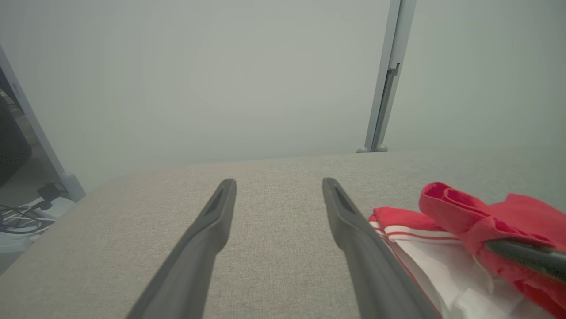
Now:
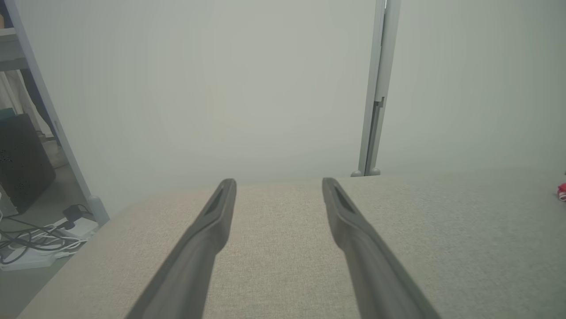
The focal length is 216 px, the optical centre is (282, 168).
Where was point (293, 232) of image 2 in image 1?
[308, 218]
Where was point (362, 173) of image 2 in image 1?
[369, 149]
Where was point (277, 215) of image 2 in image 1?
[285, 197]
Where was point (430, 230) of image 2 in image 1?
hidden
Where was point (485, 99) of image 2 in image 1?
[505, 72]
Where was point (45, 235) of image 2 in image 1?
[18, 217]
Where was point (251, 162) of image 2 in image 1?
[247, 135]
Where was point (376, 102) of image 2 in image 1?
[389, 69]
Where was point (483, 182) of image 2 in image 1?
[515, 161]
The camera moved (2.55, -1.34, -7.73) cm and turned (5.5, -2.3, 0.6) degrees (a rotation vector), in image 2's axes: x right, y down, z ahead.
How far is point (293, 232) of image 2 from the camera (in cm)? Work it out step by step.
In image 1: (308, 218)
Lens distortion: small
With the camera's turn undone = (308, 218) rotated by (-5.5, 2.3, -0.6) degrees = (318, 240)
Parallax in x = 318 - 293 = 25 px
Pixels from centre = 318 - 282 = 36 px
Depth = (focal length * move right - pixels from centre * move ahead) / parallax = (216 * 2.55 - 36 * (-7.73)) / 25 = (550.8 - (-278.28)) / 25 = 829.08 / 25 = 33.2 cm
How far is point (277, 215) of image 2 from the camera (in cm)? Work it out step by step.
In image 1: (285, 197)
Lens distortion: small
With the camera's turn undone = (285, 197) rotated by (-5.5, 2.3, -0.6) degrees = (294, 218)
Parallax in x = 294 - 277 = 17 px
Pixels from centre = 294 - 282 = 12 px
Depth = (focal length * move right - pixels from centre * move ahead) / parallax = (216 * 2.55 - 12 * (-7.73)) / 17 = (550.8 - (-92.76)) / 17 = 643.56 / 17 = 37.9 cm
